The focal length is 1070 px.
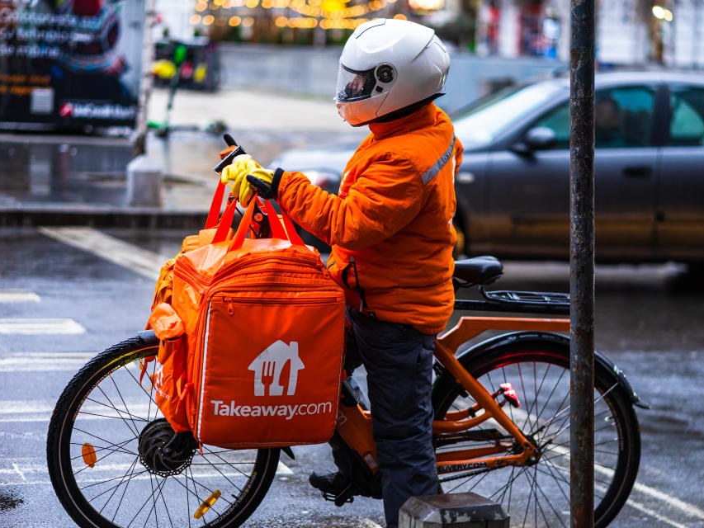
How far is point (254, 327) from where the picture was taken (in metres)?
3.18

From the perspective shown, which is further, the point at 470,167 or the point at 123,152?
the point at 123,152

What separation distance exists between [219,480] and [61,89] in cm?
1347

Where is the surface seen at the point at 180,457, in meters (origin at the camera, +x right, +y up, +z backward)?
(-0.56, -0.63, -3.52)

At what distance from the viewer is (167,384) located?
3348 mm

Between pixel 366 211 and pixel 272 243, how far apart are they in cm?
35

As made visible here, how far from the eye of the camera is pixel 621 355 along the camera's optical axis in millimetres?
6947

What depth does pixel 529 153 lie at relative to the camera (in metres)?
8.69

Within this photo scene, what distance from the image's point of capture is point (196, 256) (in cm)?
342

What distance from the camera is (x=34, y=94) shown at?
53.9ft

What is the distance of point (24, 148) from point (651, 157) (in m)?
10.1

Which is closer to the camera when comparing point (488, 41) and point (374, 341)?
point (374, 341)

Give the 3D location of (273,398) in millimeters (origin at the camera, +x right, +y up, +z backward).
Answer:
(-236, -404, -3235)

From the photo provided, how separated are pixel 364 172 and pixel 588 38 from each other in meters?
0.77

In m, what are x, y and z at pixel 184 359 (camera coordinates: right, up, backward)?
(-0.52, -0.30, -3.34)

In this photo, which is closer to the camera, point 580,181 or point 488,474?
point 580,181

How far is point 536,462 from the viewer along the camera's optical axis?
12.8 feet

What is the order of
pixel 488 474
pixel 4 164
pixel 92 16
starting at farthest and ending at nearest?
1. pixel 92 16
2. pixel 4 164
3. pixel 488 474

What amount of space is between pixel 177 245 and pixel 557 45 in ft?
93.0

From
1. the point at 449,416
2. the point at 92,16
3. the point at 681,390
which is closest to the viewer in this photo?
the point at 449,416

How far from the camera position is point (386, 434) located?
11.3ft

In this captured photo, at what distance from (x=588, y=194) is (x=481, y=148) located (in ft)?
19.3

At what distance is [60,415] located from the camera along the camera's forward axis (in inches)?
135
